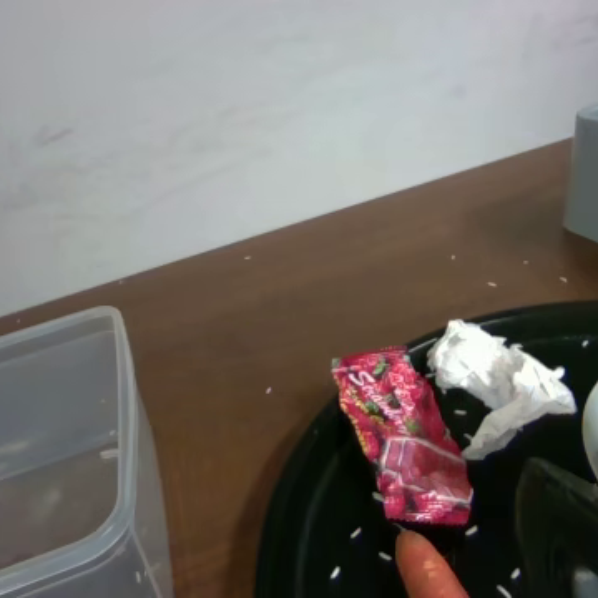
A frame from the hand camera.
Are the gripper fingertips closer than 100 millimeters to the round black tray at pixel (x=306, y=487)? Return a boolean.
False

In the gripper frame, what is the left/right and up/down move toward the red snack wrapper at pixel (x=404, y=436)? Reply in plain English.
It's 85 millimeters right and 134 millimeters down in the gripper's frame.

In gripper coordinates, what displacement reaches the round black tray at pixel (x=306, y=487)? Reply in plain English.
Using the gripper's own axes, the move from the fingertips to the round black tray at pixel (x=306, y=487) is 27 millimeters right, 149 millimeters down and 148 millimeters forward.

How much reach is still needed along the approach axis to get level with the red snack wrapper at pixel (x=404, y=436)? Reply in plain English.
Something like 172 millimeters.

